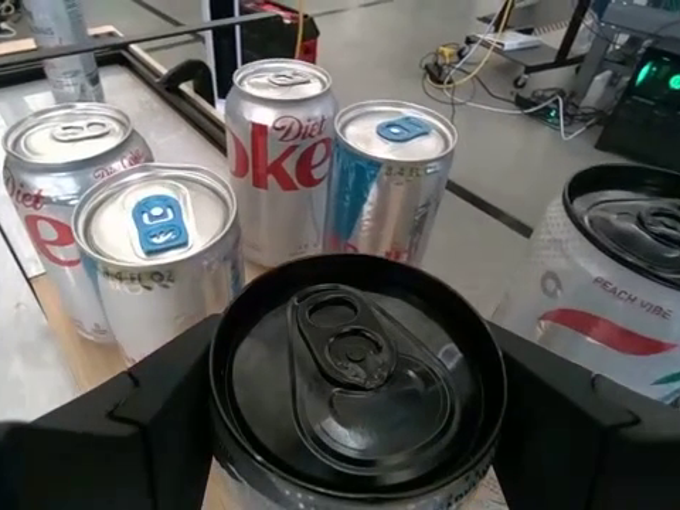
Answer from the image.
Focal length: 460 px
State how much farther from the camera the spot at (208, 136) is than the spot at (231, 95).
The spot at (208, 136) is farther by 283 mm.
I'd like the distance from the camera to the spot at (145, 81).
It's 631 mm away.
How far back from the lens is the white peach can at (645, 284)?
Its depth is about 114 mm.
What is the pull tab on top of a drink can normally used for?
It is used to open the can so you can drink from it.
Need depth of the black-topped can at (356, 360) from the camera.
I'd say 85 mm.
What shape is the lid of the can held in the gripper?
Round, like a disc
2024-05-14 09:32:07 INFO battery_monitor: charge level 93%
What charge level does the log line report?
93%
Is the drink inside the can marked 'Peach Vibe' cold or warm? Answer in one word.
Unknown
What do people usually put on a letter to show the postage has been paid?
A stamp
